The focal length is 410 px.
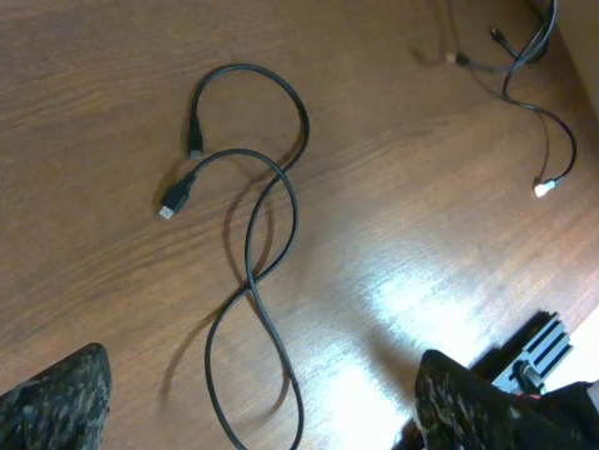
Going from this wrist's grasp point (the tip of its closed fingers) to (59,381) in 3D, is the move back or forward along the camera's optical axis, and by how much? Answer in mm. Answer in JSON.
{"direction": "back", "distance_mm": 26}

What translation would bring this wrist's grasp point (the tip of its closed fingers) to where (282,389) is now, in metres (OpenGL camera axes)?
(-0.011, -0.141, -0.336)

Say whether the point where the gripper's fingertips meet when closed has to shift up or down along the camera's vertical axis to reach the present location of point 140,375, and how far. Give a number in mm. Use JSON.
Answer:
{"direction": "down", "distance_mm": 107}

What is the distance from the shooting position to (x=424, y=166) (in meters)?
0.573

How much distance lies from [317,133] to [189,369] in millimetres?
306

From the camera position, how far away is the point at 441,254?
0.561 meters

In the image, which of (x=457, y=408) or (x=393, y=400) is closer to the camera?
(x=457, y=408)

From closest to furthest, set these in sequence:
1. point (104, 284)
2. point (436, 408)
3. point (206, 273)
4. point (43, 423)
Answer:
point (43, 423) → point (436, 408) → point (104, 284) → point (206, 273)

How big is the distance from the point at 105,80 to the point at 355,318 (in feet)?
1.235

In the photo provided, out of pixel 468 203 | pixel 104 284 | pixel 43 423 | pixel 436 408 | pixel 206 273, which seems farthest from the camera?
pixel 468 203

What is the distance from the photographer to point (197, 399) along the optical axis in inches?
15.35

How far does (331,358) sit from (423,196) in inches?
9.89

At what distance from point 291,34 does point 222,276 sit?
0.313 m

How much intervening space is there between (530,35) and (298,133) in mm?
527

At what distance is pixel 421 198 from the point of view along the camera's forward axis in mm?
560

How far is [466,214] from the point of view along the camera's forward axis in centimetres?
59.3

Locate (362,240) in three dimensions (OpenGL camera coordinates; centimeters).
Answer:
(7.6, -1.9, -50.6)

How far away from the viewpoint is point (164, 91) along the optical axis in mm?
422

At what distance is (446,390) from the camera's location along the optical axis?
8.5 centimetres

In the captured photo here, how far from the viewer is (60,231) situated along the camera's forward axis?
1.173 ft

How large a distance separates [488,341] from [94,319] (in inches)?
19.85

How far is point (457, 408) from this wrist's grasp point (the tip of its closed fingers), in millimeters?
41

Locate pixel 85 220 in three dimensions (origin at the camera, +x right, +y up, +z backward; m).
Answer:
(-0.202, 0.004, -0.368)

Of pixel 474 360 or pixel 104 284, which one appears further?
pixel 474 360

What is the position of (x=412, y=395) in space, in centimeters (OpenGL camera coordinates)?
(13.8, -20.9, -50.5)

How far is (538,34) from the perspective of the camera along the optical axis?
2.410 feet
